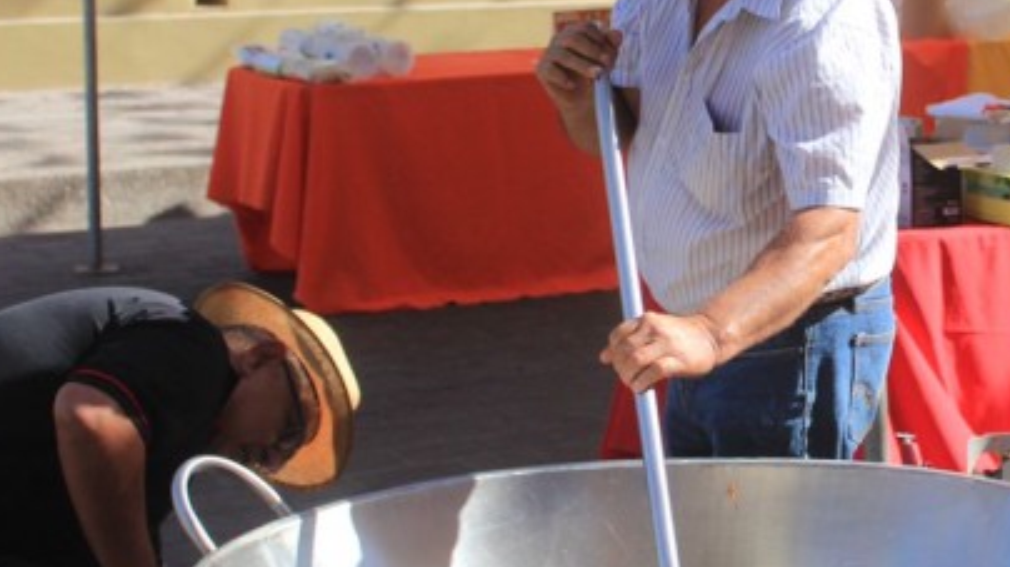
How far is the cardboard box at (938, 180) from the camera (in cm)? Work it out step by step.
Edges: (929, 146), (929, 227)
Actual span ≈ 18.5 cm
Span in pixels = 227 - 146 = 81 px
Focal length ≈ 2290 px
Distance = focal length * actual span / span in pixels = 2290 * 18.5 / 81 = 523.0 cm
